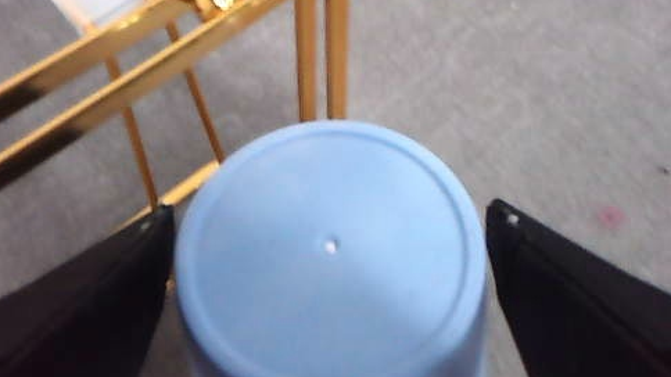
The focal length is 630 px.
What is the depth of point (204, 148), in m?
0.29
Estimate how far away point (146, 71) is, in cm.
10.2
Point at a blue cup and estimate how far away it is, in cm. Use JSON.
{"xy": [330, 254], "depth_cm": 10.9}
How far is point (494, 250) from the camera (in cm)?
12.5
